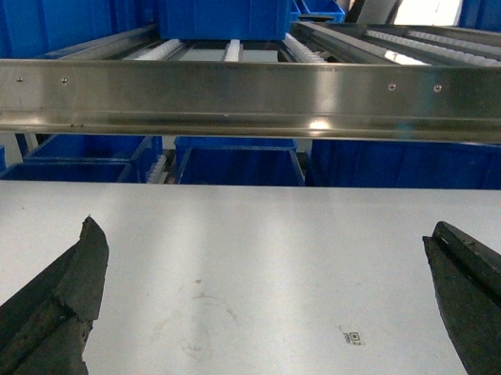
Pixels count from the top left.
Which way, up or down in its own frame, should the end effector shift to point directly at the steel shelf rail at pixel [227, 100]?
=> In the gripper frame, pointing straight at the steel shelf rail at pixel [227, 100] requires the gripper to move down.
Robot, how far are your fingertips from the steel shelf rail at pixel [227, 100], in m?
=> The fingertips are 0.408 meters from the steel shelf rail at pixel [227, 100].
